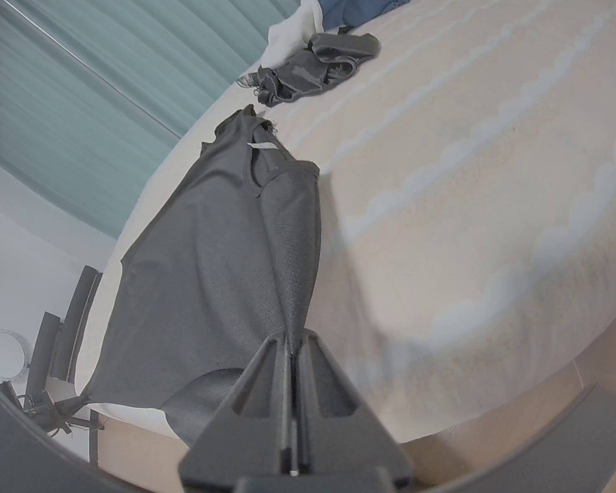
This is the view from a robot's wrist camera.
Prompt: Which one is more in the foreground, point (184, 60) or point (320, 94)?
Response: Point (320, 94).

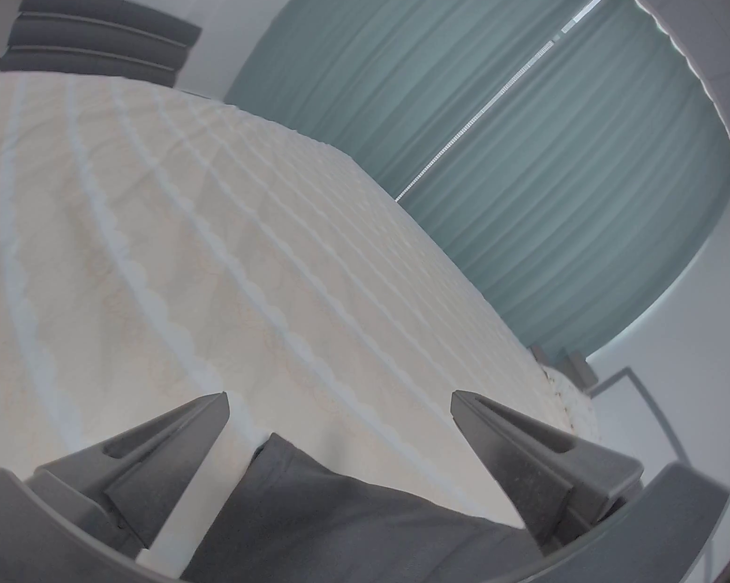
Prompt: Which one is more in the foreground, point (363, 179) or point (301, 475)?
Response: Point (301, 475).

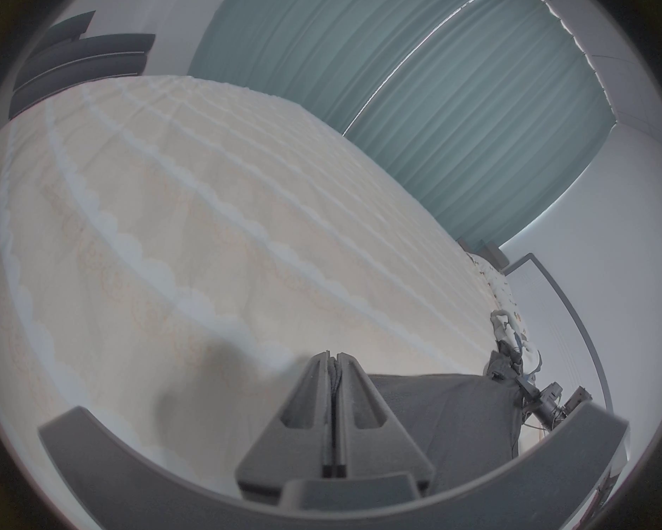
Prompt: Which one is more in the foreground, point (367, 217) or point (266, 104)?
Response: Point (367, 217).

